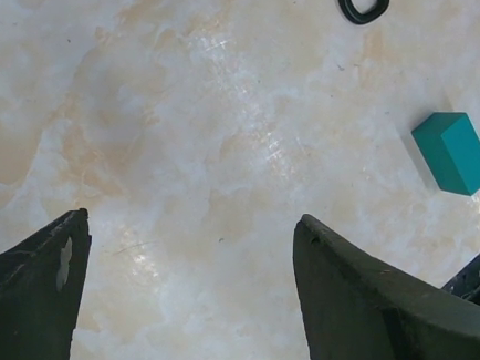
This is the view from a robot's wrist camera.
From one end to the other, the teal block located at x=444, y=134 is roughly 6 centimetres.
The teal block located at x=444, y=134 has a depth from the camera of 30 centimetres.
